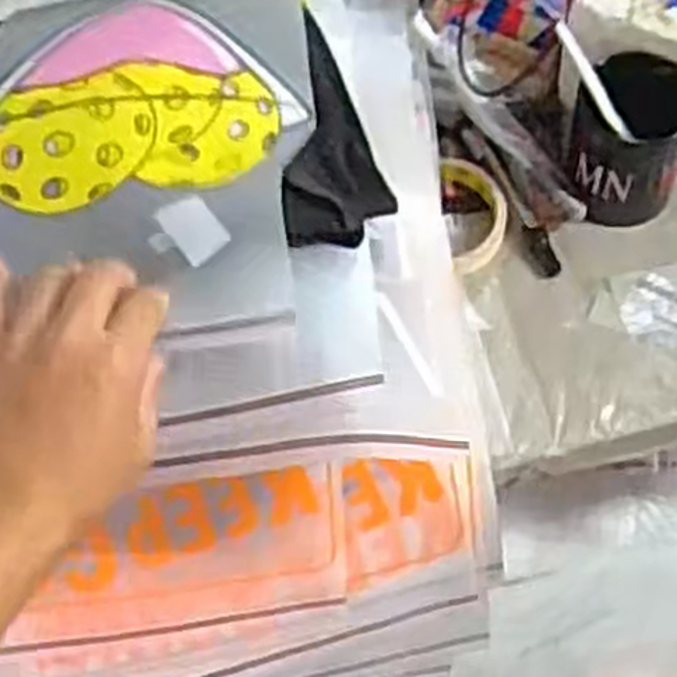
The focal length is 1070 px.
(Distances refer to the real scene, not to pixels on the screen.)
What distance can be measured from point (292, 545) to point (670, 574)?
0.46 m

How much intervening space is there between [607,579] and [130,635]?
1.571ft

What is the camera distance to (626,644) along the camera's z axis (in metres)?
0.96

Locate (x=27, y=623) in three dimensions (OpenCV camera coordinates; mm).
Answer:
(-187, 173, 672)

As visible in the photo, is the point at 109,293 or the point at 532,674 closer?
the point at 109,293

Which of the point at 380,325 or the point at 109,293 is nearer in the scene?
the point at 109,293

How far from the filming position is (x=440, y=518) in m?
0.70

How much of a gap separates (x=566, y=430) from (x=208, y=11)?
36.0 cm

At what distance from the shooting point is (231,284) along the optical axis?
585mm

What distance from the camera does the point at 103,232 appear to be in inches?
23.51

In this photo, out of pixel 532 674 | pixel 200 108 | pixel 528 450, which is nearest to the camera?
pixel 200 108

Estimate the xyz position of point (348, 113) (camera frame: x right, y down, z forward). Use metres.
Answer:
(0.007, -0.138, 0.661)

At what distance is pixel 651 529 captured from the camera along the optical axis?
1.00 m

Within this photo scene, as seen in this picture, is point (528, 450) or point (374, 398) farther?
point (528, 450)

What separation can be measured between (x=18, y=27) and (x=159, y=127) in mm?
136

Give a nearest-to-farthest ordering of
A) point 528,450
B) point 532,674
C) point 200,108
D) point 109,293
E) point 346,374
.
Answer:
point 109,293, point 346,374, point 200,108, point 528,450, point 532,674

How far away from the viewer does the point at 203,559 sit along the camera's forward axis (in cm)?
67.3

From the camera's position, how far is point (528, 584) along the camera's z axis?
0.98 meters

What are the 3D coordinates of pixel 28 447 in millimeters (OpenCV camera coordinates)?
(-132, 47, 475)

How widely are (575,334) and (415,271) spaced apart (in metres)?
0.18

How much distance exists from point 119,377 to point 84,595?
0.740ft

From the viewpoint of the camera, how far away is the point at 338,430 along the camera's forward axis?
0.58 metres

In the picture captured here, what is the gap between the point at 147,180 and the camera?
0.61 metres
